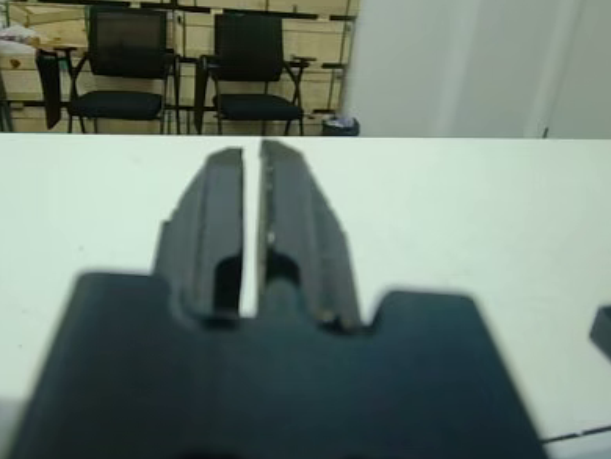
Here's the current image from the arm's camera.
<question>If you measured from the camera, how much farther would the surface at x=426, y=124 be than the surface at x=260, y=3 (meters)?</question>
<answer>0.42 m</answer>
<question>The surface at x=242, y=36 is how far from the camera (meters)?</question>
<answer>2.28 m</answer>
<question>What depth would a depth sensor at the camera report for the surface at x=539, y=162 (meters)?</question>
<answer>0.65 m</answer>
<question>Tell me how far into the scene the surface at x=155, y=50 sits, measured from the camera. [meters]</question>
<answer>2.19 m</answer>
